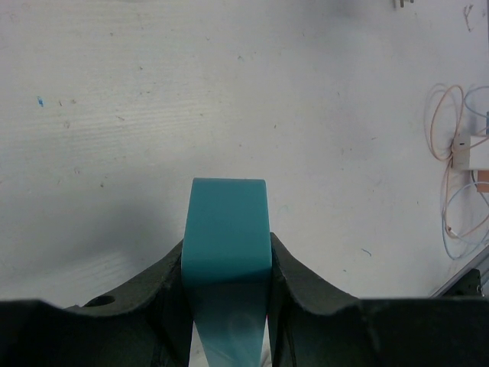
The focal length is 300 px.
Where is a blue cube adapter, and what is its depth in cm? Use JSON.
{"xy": [226, 251], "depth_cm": 10.1}
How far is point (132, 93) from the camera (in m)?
0.22
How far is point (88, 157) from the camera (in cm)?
20.2
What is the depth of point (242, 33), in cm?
26.5
